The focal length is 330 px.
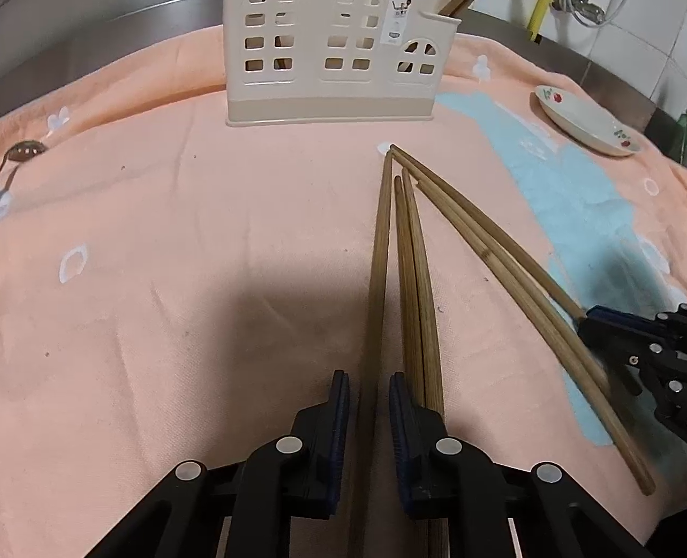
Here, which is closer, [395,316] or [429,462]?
[429,462]

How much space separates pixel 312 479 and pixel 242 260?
11.4 centimetres

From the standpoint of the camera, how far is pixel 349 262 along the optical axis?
0.534ft

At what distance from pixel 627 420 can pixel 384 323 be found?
14.8 cm

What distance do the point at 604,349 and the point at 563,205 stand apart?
0.143m

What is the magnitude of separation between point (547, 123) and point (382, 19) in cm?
29.4

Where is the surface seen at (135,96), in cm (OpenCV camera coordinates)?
(-21.8, -19.0, 25.2)

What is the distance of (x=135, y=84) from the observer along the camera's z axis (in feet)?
0.811

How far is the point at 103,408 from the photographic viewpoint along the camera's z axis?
0.340 ft

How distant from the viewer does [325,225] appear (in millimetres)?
177

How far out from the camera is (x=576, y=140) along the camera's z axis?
336 mm

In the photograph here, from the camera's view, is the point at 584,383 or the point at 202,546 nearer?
the point at 202,546

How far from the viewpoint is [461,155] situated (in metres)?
0.246

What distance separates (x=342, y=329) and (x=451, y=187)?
0.424 feet

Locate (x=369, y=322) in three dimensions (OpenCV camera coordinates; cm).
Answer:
(1.1, 1.9, 14.2)

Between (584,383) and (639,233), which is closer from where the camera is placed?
(584,383)

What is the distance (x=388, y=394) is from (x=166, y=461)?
0.092m

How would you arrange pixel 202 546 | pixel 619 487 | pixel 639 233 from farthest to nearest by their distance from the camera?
pixel 639 233
pixel 619 487
pixel 202 546

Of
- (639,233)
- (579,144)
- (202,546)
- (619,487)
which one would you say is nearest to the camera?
(202,546)

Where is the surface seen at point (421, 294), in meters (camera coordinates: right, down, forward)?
(0.037, 0.007, 0.152)

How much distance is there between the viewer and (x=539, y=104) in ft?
1.214

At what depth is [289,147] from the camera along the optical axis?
0.225 meters

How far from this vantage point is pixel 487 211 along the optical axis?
0.202 meters
